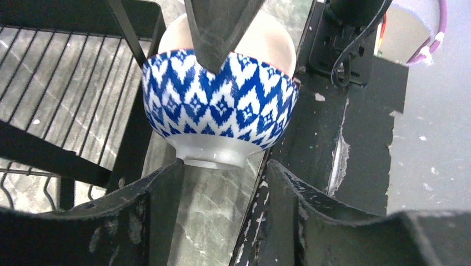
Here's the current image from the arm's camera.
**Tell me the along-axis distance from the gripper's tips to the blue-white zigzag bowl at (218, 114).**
0.014 m

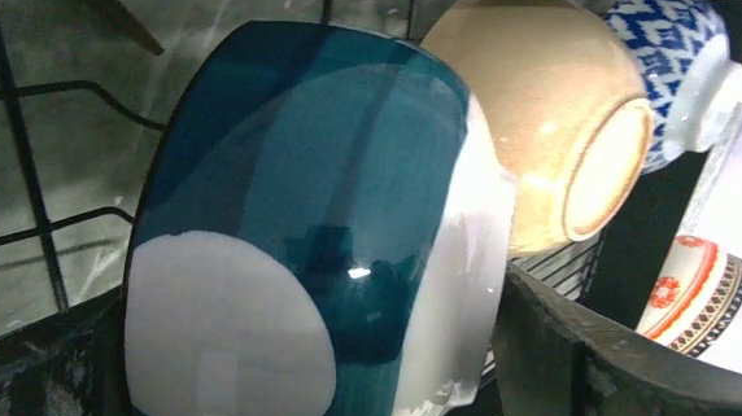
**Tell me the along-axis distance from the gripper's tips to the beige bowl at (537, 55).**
0.075 m

